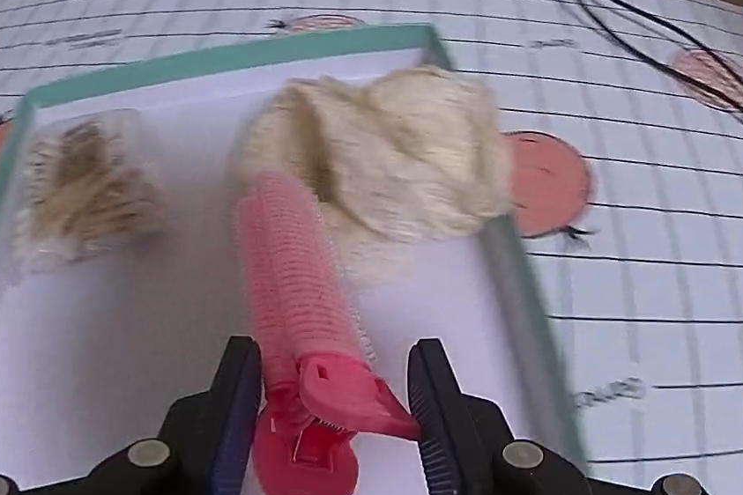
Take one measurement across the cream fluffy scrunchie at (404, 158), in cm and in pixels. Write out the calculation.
Real size ≈ 6.8 cm
Opposite edges: (339, 81), (416, 240)
Size in the image = √((416 − 339)² + (240 − 81)²) = 177 px
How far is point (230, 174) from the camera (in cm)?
25.5
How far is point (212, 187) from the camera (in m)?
0.252
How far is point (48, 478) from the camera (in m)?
0.174
